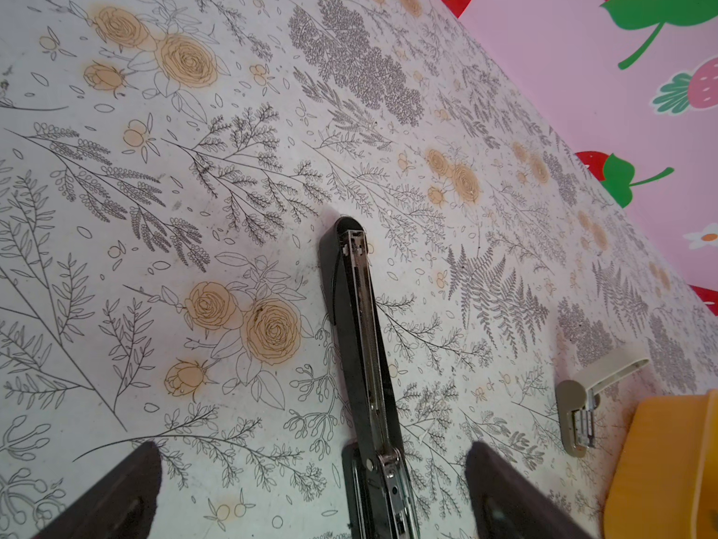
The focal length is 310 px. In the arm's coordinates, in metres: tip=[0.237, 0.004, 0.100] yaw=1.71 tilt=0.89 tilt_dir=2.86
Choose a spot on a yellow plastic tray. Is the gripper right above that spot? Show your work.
Yellow plastic tray: at (665, 459)
Spot straight below the gripper: (235, 429)
Error right in the image ≈ 0.413 m
Error up in the image ≈ -0.041 m
Image right, in the arm's axes = (cos(yaw), sin(yaw)) = (cos(1.71), sin(1.71)) = (-0.139, 0.990)
Image up, in the arm's axes = (-sin(yaw), cos(yaw)) = (-0.990, -0.139)
Move = error right · image right + error up · image up = 0.413 · (-0.139, 0.990) + (-0.041) · (-0.990, -0.139) = (-0.017, 0.415) m
Goal = tip + move = (0.237, 0.004) + (-0.017, 0.415) = (0.220, 0.419) m
Length of the move = √((-0.017)² + 0.415²) = 0.415 m
Lined up (within 0.02 m)? 0.415 ≥ 0.02, so no
